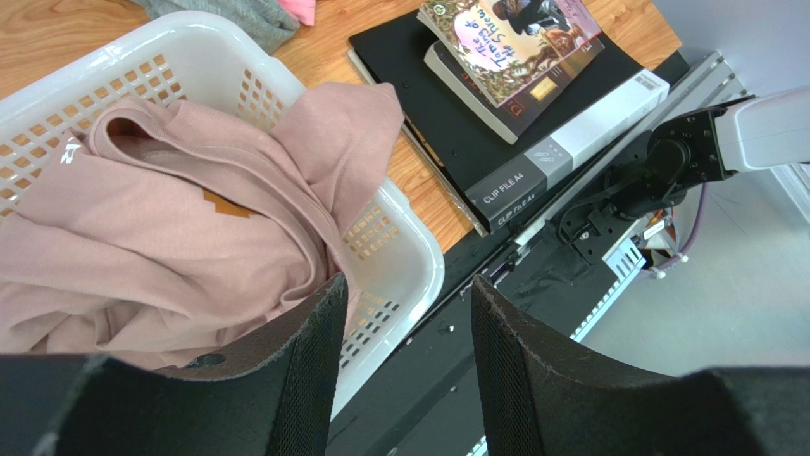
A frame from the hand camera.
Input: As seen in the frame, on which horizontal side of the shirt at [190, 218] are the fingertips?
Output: right
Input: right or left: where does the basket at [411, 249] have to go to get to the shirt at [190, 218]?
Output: left
